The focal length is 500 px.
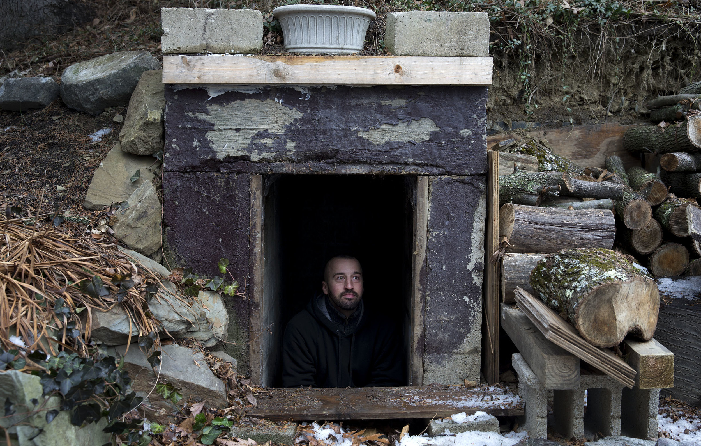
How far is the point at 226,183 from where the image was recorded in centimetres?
362

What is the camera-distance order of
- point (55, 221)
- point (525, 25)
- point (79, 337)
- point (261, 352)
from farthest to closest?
point (525, 25), point (261, 352), point (55, 221), point (79, 337)

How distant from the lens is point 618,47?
502cm

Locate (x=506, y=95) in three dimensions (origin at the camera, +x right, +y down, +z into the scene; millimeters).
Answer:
(1556, -1272, 4977)

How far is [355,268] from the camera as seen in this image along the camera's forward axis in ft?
15.9

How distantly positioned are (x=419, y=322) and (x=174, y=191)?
2068mm

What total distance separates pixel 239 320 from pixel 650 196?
143 inches

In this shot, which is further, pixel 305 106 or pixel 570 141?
pixel 570 141

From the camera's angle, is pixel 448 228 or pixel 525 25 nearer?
pixel 448 228

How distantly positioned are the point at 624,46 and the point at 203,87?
13.7 ft

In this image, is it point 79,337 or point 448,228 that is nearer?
point 79,337

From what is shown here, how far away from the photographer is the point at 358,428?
3521 mm

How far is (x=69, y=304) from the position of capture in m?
2.70

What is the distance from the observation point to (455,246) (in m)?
3.74

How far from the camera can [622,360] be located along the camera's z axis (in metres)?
2.66

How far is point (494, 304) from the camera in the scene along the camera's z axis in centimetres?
372

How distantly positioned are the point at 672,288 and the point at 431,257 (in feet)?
6.77

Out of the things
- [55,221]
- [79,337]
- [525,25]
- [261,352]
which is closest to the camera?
[79,337]

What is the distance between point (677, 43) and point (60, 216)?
581 cm

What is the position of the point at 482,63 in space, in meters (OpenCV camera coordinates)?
(0.94, -1.13, 3.53)

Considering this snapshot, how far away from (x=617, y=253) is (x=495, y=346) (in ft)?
3.77

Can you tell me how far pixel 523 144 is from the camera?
462 centimetres

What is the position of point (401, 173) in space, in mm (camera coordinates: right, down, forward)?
(380, -364, 3674)
